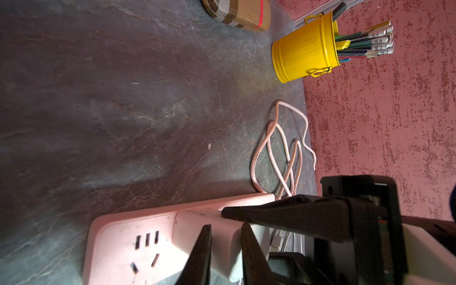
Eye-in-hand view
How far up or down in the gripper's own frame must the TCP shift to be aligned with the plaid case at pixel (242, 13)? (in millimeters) up: 136
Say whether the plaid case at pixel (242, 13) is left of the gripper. nope
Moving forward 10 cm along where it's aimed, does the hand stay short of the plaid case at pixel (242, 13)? yep
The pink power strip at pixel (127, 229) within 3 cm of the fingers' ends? nope
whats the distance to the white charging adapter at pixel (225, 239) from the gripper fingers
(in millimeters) 6
